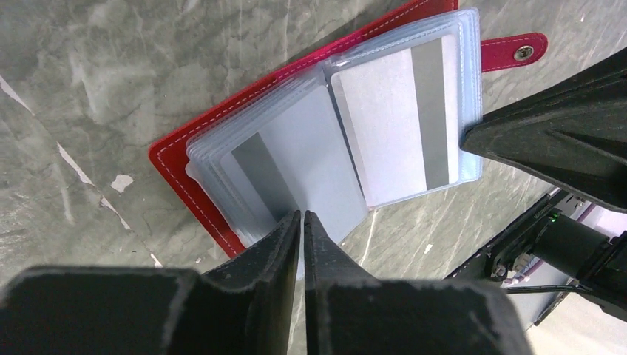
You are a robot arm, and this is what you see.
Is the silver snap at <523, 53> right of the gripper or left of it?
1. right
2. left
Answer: 1. right
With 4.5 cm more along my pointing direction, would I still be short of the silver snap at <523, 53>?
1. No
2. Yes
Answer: 2. Yes
